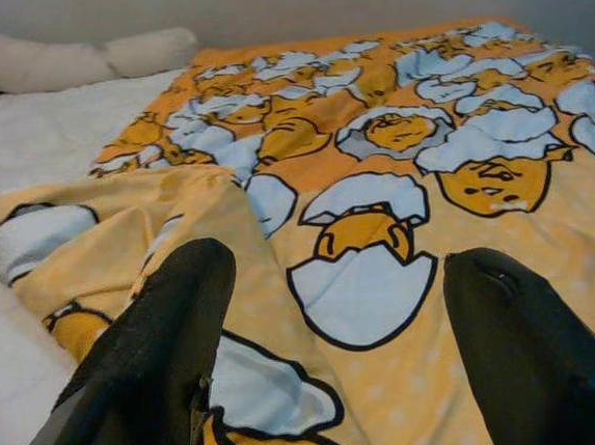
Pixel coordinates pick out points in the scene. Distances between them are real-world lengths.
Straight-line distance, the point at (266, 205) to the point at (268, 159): 12.6 cm.
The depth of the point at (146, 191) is 48.8 cm.
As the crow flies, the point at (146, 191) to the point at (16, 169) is 48.4 cm.
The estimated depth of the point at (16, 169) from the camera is 80.5 cm.
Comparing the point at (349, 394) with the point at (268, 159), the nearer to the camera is the point at (349, 394).
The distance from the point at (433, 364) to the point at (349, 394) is 6.5 cm.
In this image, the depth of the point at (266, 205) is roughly 50.3 cm.
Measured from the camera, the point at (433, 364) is 30.0 cm away.
